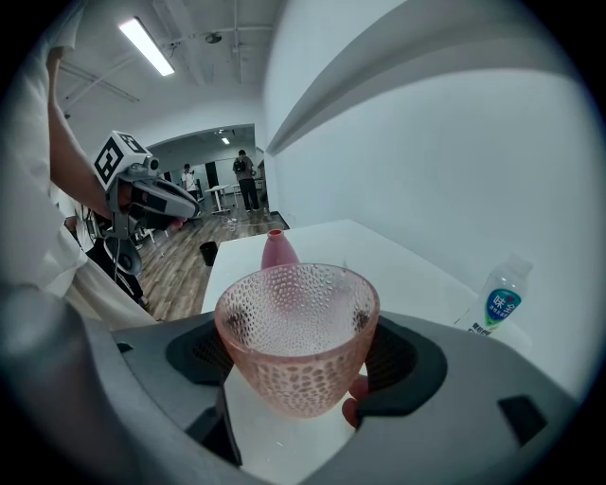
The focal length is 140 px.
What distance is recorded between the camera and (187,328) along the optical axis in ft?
0.160

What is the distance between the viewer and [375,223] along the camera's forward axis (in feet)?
1.987

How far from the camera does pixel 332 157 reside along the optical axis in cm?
82.1

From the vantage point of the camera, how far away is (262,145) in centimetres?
274.4

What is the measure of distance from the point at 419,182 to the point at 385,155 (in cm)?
18.1

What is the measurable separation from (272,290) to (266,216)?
3460 mm

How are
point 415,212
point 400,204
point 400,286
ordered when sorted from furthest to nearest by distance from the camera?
point 400,204 > point 415,212 > point 400,286

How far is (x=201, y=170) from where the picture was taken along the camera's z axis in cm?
407.3

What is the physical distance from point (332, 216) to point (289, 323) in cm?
93.6

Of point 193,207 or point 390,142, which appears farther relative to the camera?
point 390,142

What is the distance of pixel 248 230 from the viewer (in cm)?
267.2

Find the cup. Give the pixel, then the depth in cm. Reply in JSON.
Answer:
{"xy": [294, 337], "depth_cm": 10.1}

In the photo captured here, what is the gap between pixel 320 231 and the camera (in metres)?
0.590

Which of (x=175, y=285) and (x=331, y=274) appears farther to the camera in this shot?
(x=175, y=285)

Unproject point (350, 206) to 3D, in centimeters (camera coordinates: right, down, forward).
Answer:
(27.6, -19.4, 76.1)

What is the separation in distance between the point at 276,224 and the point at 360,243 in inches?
100.78

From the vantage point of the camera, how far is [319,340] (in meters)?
0.098

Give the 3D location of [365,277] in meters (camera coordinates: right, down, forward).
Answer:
(0.159, 0.088, 0.329)
